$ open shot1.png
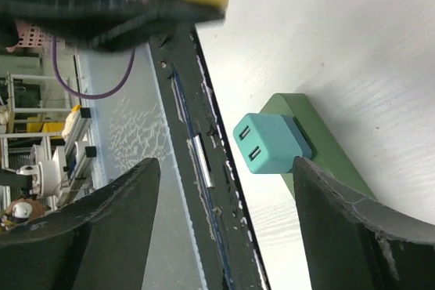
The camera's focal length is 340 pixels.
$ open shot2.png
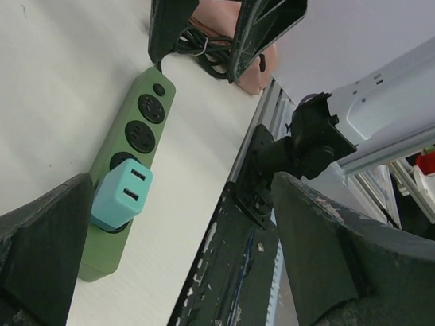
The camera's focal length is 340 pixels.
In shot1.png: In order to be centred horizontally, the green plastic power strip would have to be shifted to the left.
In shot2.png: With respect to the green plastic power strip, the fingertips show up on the right side of the frame.
